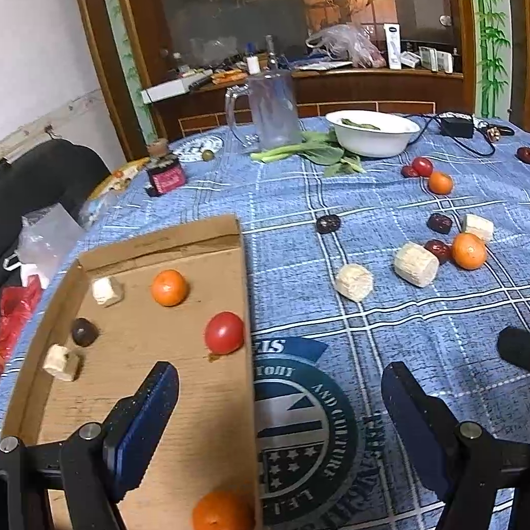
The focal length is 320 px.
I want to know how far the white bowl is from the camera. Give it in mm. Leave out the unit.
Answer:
403
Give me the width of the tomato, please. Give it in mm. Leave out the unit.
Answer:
31
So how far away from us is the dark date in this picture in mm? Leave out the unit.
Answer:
247
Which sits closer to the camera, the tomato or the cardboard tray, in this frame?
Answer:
cardboard tray
